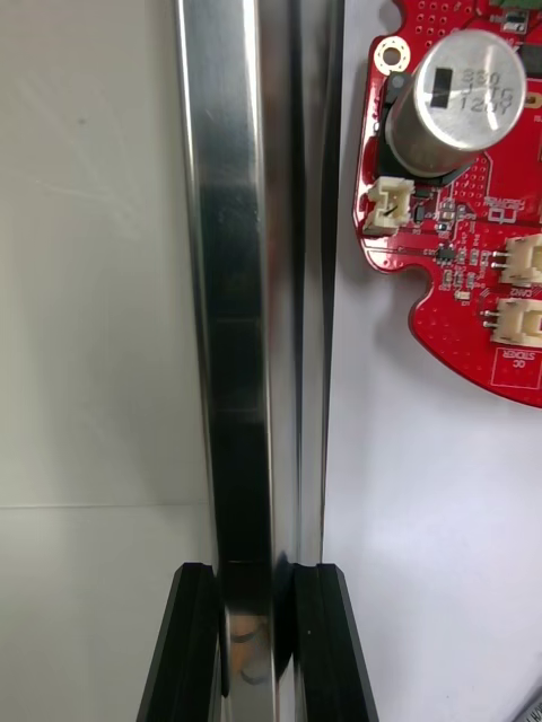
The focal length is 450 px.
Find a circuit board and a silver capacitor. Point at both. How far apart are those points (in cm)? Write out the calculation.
Circuit board: pixel (460, 239), depth ≈ 7.8 cm
Silver capacitor: pixel (463, 96), depth ≈ 6.1 cm
Gap across the image ≈ 1.7 cm
Depth gap = 7.8 - 6.1 = 1.7 cm
Total distance = √(gap across the image² + depth gap²) = √(1.7² + 1.7²) = 2.4 cm
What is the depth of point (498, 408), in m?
0.101
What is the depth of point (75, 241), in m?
0.095
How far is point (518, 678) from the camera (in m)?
0.125
